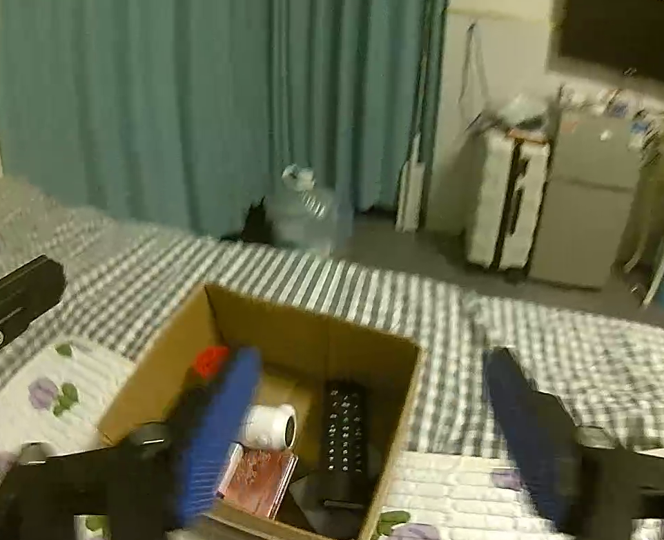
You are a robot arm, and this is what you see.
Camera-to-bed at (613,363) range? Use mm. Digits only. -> 433
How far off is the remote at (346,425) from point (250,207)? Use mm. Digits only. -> 1967
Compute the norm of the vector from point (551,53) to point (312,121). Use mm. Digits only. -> 1286
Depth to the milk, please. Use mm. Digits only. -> No milk visible
